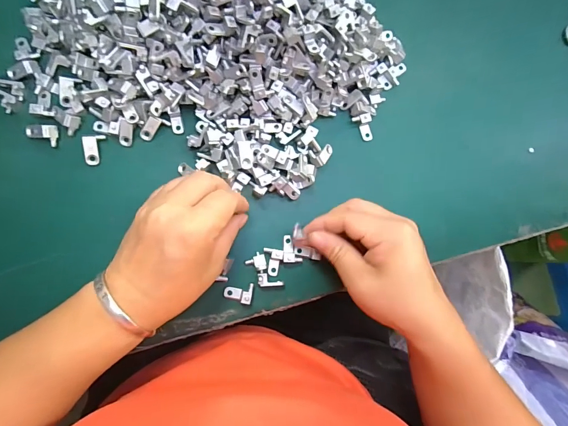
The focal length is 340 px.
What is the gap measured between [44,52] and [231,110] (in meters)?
0.16

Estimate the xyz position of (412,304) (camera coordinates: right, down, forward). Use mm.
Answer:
(87, 62, 230)

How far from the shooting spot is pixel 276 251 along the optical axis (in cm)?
29.0

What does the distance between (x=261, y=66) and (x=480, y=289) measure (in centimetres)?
40.1

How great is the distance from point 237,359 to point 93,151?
206mm

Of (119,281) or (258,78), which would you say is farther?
(258,78)

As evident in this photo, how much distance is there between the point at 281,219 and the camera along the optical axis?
0.30 metres

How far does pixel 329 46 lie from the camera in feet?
0.96

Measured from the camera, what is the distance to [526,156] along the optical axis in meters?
0.34

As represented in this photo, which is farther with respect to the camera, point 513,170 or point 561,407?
point 561,407

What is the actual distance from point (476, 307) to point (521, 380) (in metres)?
0.26

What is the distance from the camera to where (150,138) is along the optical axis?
28.7 cm

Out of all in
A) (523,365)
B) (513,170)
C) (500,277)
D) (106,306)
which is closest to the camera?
(106,306)

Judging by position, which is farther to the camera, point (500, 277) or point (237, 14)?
point (500, 277)

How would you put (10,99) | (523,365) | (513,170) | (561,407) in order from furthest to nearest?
(523,365) → (561,407) → (513,170) → (10,99)

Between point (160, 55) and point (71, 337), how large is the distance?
21.2 cm

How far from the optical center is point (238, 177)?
0.946 feet

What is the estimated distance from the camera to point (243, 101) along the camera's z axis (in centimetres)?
27.9

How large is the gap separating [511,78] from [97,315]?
434 millimetres

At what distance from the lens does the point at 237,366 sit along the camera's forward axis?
26.3 cm

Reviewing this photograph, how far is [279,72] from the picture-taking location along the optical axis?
27.8 cm

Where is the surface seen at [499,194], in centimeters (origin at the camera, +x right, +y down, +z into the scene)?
(21.9, -1.9, 34.3)

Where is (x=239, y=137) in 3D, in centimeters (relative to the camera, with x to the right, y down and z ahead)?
(-3.7, -6.3, 28.3)
